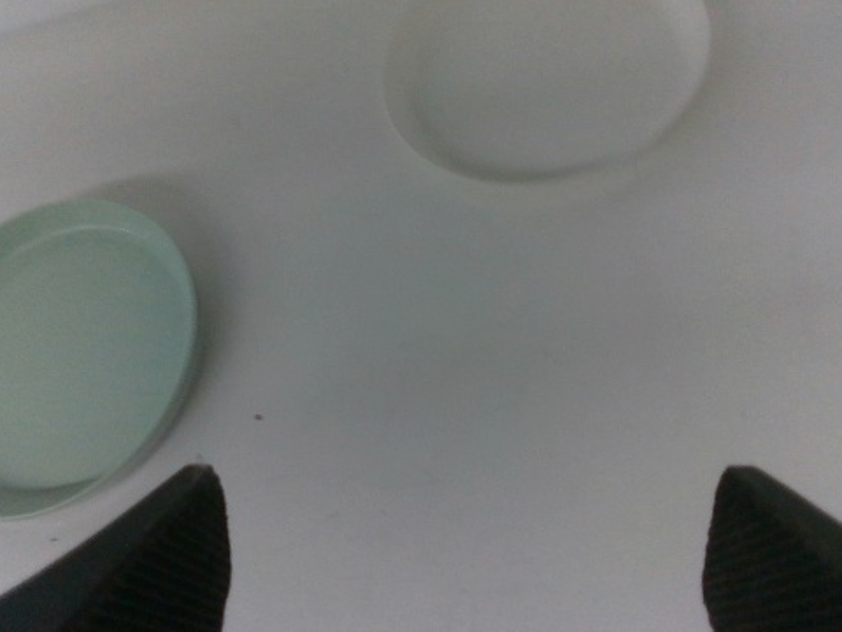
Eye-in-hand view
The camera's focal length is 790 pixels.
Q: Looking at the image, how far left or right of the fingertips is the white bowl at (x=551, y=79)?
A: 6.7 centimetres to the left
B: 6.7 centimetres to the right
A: B
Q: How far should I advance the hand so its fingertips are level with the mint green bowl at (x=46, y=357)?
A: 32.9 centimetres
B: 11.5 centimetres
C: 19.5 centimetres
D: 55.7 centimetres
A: A
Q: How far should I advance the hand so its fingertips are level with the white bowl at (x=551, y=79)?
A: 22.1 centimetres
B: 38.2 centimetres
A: B
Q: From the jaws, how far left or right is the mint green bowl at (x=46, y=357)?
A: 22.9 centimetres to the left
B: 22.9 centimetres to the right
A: A
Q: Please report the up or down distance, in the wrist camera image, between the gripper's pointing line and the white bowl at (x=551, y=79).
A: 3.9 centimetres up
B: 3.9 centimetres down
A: A
